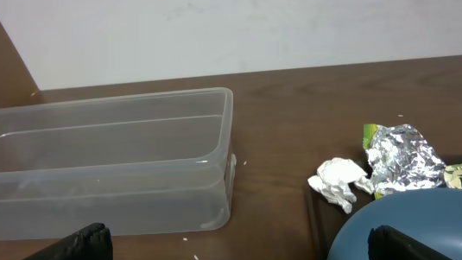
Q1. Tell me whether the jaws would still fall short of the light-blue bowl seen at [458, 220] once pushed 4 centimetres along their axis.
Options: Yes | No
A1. Yes

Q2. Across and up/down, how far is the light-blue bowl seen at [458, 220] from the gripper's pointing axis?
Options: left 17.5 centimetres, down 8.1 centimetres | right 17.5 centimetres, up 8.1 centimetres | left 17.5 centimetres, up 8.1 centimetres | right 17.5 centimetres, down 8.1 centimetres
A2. right 17.5 centimetres, down 8.1 centimetres

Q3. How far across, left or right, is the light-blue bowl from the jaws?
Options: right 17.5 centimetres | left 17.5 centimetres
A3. right 17.5 centimetres

